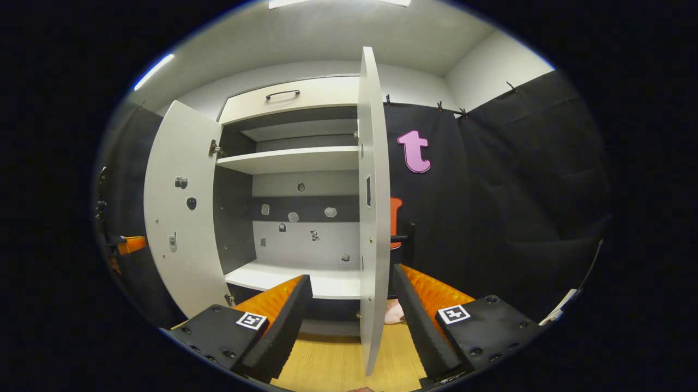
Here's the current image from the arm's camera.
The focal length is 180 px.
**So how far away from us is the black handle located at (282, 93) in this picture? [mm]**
458 mm

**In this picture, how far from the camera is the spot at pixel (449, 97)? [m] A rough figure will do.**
1.38 m

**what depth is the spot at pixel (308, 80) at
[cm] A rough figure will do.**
46 cm

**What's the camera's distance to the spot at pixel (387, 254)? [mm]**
170 mm

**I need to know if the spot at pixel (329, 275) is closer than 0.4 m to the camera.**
nope

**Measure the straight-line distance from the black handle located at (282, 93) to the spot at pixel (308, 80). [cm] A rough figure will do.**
11 cm

